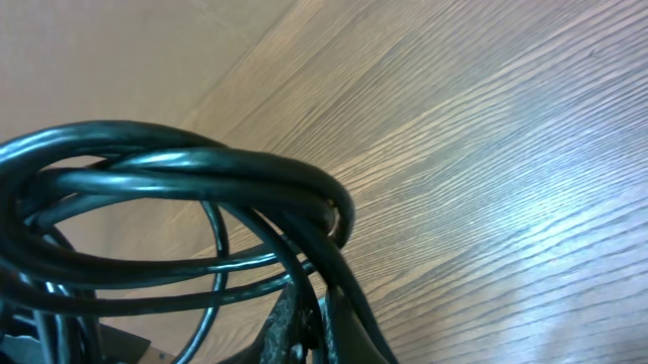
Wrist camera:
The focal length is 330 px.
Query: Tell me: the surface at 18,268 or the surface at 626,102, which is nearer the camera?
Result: the surface at 18,268
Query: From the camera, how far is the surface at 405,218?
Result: 0.378 m
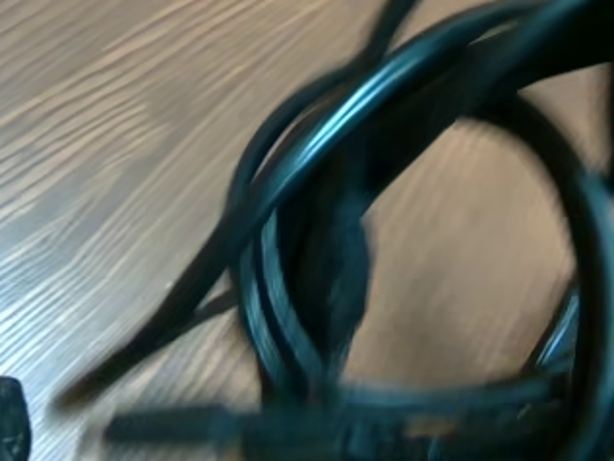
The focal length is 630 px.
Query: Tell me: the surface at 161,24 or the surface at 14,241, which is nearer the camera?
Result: the surface at 14,241
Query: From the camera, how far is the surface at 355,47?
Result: 0.512 m
